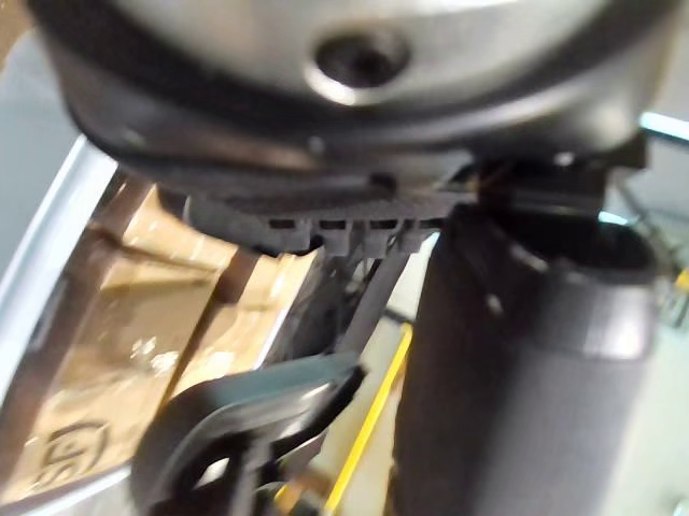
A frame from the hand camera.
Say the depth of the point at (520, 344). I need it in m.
0.044 m.

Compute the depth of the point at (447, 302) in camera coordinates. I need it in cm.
The camera is 5.3 cm from the point at (447, 302).

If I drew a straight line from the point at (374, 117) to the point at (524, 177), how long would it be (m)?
Approximately 0.025 m.

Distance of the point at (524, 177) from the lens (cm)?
Roughly 5.0 cm.

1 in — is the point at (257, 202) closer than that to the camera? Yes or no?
No

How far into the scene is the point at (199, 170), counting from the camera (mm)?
Looks like 54 mm.

